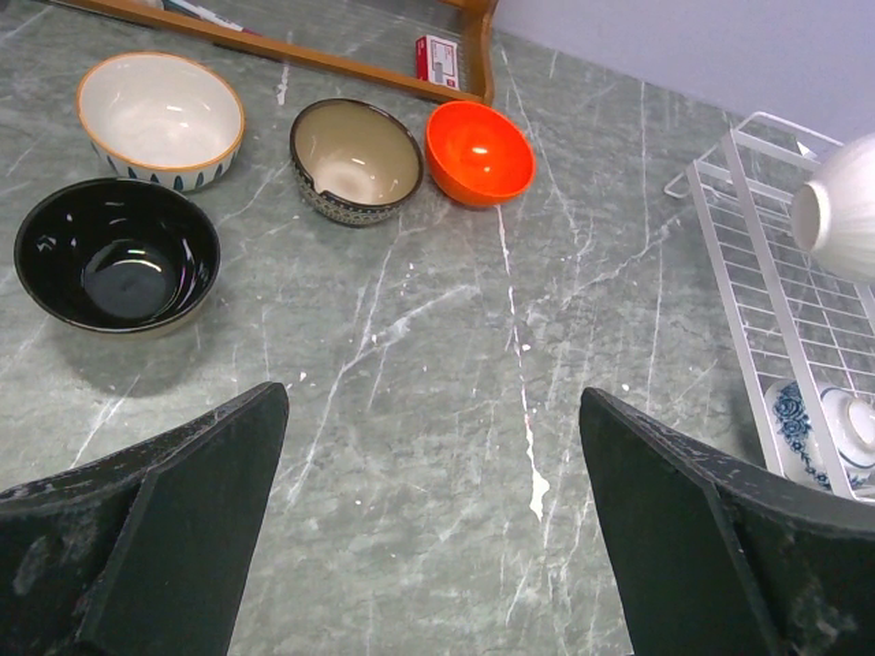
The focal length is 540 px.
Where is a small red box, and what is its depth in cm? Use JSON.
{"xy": [435, 53], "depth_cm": 57.7}
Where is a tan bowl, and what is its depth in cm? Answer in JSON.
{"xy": [357, 160], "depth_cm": 48.3}
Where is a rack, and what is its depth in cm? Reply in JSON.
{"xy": [770, 287], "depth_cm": 50.4}
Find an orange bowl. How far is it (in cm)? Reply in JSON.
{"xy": [479, 153], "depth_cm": 54.0}
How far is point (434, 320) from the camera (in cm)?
46.8
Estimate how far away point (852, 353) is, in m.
0.69
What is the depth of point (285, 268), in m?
0.43
